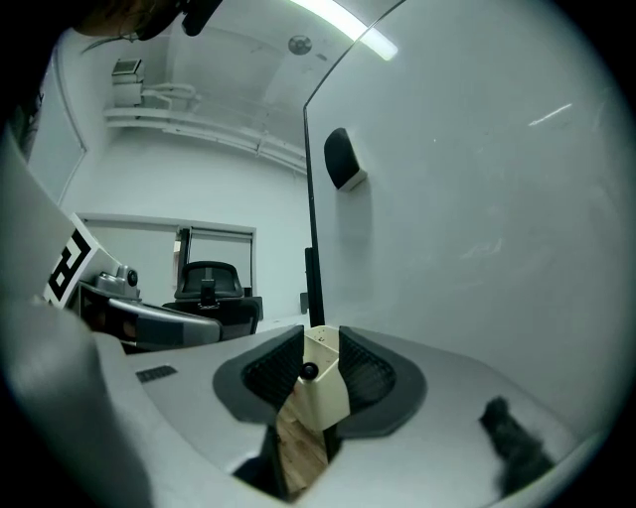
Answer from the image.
The depth at the surface at x=410, y=331 is 14 cm.
Behind the surface at x=308, y=159, at a greater camera distance, sits the surface at x=286, y=164, by 160 cm.
The surface at x=270, y=190 has a depth from the camera of 189 cm.
From the viewpoint of this photo, the tray at x=324, y=393 is 14 cm away.
Between the surface at x=343, y=138 and the surface at x=309, y=228, the greater distance from the camera belongs to the surface at x=309, y=228.
Along the camera's viewing axis, the surface at x=248, y=189 is 170 cm out.
